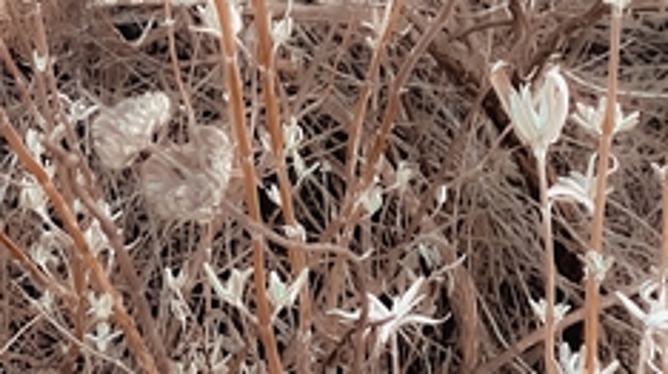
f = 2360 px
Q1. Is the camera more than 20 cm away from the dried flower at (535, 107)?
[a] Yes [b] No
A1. a

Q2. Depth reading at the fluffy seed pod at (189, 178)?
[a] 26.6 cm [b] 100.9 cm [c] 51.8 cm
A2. c

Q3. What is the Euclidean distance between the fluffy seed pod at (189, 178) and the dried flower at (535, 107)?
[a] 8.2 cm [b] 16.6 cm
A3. a

